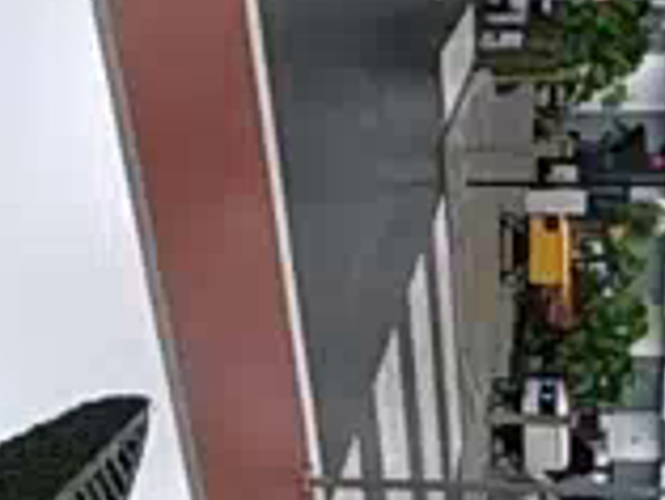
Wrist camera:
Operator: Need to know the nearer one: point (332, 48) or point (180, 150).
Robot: Of point (332, 48) and point (180, 150), the camera is closer to point (180, 150).
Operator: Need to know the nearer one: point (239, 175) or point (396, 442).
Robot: Of point (239, 175) and point (396, 442), the camera is closer to point (239, 175).
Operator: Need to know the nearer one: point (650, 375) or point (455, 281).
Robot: Of point (650, 375) and point (455, 281), the camera is closer to point (455, 281).
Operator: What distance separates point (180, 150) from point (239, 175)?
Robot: Straight-line distance, point (180, 150) to point (239, 175): 44 cm.
